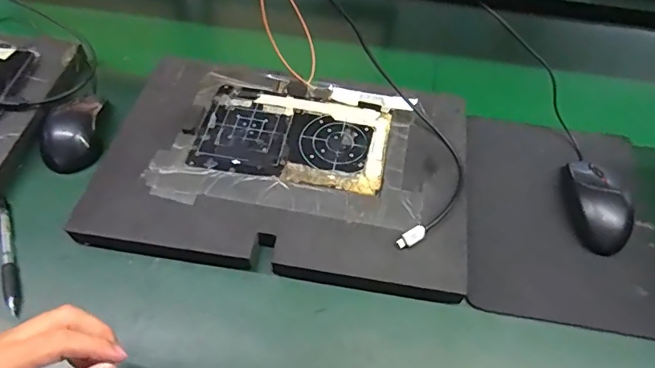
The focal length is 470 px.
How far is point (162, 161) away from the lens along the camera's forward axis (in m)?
0.50

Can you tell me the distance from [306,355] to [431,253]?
0.491ft

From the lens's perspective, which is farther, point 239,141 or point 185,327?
point 239,141

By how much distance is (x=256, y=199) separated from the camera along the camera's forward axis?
1.572 feet

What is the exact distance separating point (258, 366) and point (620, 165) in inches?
18.31

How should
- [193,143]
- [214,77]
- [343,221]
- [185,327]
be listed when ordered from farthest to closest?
[214,77] → [193,143] → [343,221] → [185,327]

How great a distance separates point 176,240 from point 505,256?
347mm

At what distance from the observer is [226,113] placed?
546mm

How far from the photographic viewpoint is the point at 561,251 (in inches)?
19.77

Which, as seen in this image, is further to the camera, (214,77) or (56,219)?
(214,77)

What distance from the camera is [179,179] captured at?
491 millimetres

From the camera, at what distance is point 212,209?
1.543 ft

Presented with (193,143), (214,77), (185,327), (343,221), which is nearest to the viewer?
(185,327)

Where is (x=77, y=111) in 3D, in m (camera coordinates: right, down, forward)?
(-0.284, -0.083, 0.534)

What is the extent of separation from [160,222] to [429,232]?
26.2cm

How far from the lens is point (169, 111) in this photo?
0.53 metres

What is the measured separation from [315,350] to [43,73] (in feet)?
1.52

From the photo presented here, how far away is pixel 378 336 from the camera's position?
434 millimetres

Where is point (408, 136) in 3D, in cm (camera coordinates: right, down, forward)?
(9.3, -5.5, 53.5)

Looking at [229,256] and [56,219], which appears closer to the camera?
[229,256]

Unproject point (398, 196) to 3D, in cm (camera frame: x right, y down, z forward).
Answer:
(7.4, 1.3, 48.4)

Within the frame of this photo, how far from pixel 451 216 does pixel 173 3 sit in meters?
0.68

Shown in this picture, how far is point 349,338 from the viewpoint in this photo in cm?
43.2
